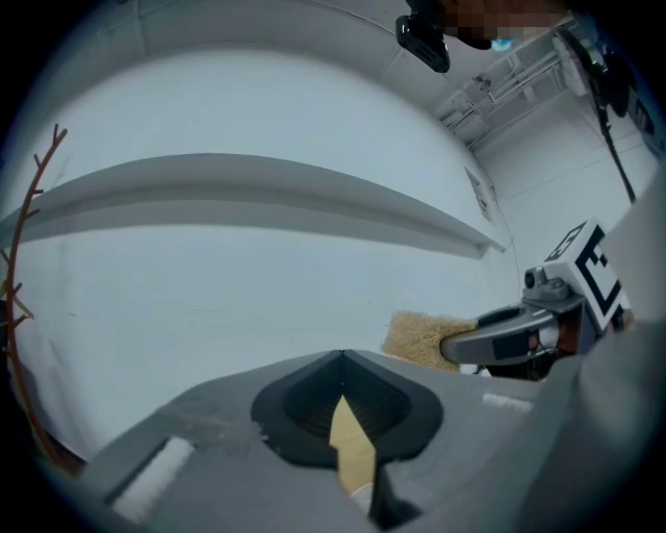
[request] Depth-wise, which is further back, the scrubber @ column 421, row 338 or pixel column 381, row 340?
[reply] pixel column 381, row 340
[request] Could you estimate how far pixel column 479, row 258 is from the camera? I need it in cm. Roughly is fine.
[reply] around 114cm
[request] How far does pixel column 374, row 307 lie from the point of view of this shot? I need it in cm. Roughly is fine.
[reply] around 61cm
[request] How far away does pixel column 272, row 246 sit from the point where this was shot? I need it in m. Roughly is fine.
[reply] around 0.49m
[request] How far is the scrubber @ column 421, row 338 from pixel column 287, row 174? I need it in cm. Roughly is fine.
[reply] around 54cm
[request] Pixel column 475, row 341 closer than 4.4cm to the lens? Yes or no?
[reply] no
